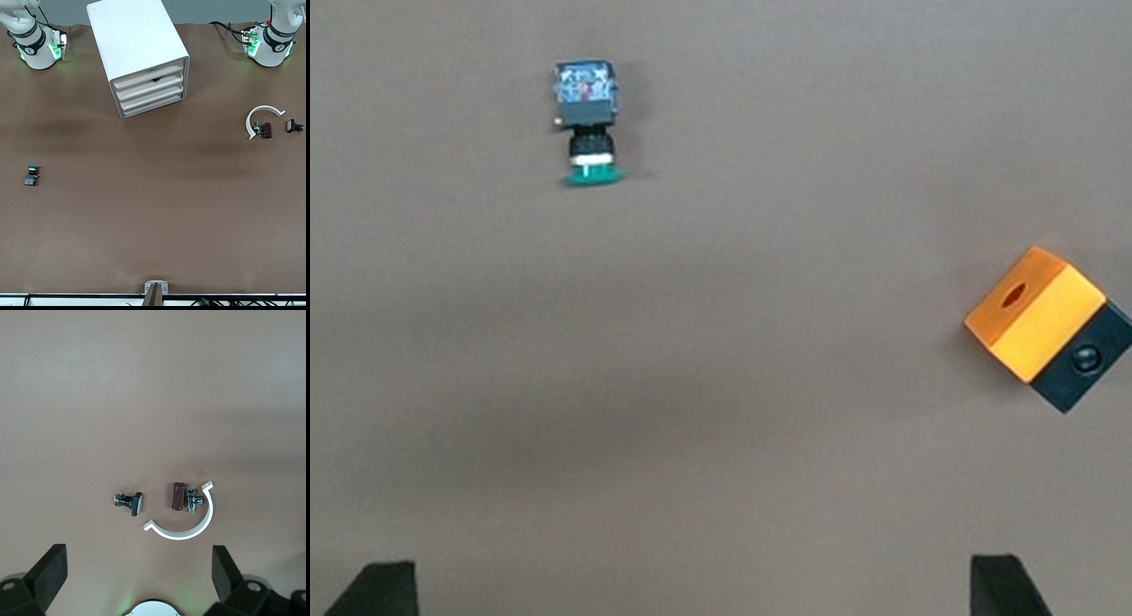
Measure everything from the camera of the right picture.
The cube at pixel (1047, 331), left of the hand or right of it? Right, no doubt.
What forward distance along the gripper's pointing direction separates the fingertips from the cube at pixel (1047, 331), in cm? 39.9 cm more.
